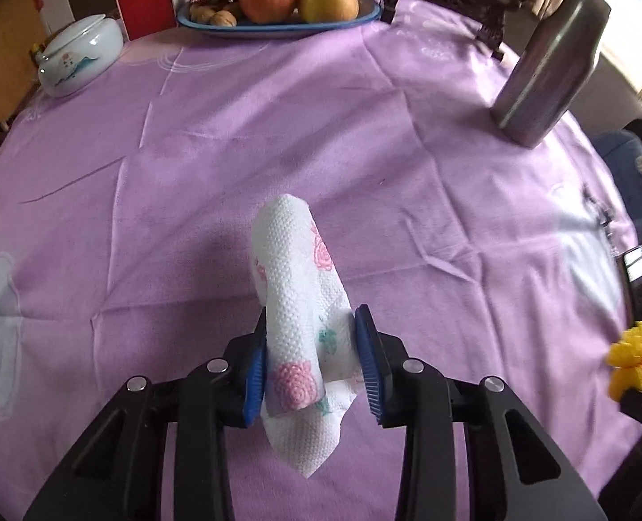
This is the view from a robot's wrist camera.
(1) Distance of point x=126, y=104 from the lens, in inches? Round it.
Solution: ~7 in
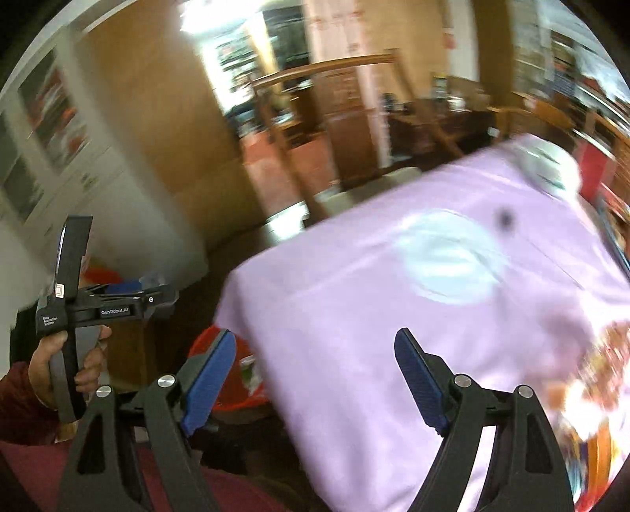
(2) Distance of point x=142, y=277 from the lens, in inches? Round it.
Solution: ~48 in
